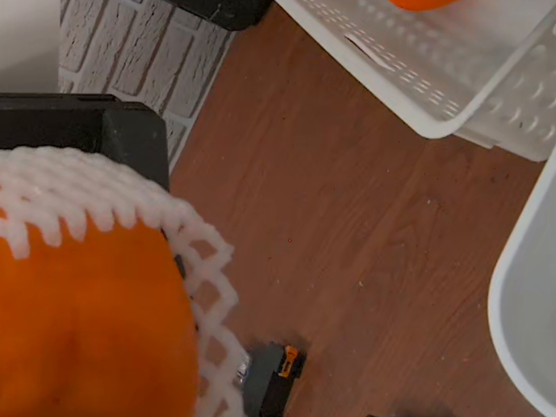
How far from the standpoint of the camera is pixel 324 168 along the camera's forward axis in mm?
521

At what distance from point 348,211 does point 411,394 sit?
135mm

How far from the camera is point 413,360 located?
16.32 inches

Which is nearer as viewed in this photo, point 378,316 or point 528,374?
point 528,374

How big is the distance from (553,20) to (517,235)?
0.312 feet

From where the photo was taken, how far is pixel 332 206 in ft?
1.64

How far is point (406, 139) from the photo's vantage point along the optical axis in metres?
0.46

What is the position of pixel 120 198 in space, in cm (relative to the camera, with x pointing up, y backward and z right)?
(0.2, -10.5, -3.1)

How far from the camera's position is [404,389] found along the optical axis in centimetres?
41.4

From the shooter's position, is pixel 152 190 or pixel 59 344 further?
pixel 152 190

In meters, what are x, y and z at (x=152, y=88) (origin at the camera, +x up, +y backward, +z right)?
(0.157, -0.742, -0.173)

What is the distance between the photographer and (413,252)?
43.4 cm

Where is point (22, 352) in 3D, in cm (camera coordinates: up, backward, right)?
(-2.3, -8.4, -4.2)

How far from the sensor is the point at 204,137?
0.69 metres

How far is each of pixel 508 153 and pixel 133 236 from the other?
34.3cm

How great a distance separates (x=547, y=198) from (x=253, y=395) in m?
0.27

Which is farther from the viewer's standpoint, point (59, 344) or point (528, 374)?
point (528, 374)

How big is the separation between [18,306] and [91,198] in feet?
0.08

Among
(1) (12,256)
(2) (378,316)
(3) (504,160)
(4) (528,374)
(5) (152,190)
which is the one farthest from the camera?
(2) (378,316)

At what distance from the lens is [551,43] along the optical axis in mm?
316

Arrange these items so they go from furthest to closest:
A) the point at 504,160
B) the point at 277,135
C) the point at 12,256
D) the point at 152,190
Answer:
the point at 277,135, the point at 504,160, the point at 152,190, the point at 12,256

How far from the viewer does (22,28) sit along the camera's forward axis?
0.498 ft

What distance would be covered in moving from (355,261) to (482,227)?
0.314 feet
